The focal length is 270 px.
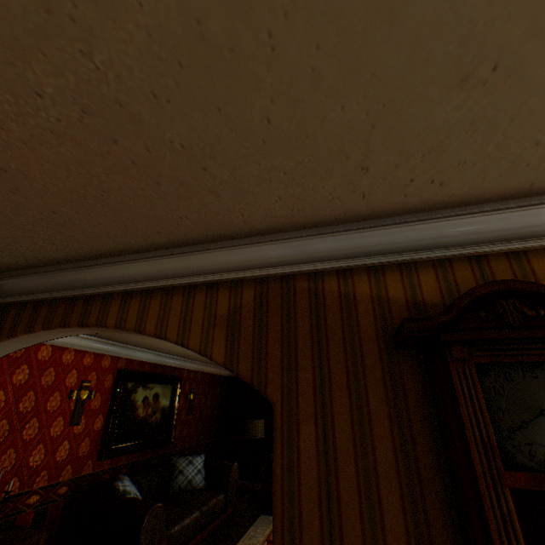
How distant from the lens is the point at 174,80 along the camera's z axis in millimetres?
830

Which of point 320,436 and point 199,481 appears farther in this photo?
point 199,481

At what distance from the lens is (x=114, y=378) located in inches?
192

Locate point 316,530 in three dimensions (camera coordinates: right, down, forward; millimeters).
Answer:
(178, 1044, 1104)

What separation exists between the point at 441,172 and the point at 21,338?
292 centimetres

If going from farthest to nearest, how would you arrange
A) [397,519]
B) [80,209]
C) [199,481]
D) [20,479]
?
[199,481] > [20,479] > [80,209] > [397,519]

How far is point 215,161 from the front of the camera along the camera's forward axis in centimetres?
111

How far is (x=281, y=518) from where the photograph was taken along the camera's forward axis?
1.15 meters

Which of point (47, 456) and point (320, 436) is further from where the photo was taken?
point (47, 456)

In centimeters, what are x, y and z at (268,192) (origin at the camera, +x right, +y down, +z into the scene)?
(-2, -37, 128)

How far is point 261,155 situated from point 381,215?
72 centimetres

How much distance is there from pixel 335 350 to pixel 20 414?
433 centimetres

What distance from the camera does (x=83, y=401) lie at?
166 inches

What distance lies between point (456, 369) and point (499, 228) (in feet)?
2.75

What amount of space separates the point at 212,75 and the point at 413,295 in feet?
4.14

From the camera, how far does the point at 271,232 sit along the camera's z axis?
1.59 m

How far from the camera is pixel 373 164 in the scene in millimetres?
1121

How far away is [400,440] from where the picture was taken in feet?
3.77

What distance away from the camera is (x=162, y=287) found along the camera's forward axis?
1.82m

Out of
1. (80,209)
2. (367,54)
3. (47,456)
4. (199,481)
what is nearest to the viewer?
(367,54)

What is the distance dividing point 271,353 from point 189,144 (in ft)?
3.45

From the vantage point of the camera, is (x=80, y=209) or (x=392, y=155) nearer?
(x=392, y=155)

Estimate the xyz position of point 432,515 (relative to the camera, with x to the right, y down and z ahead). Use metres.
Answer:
(0.60, 0.92, 1.03)
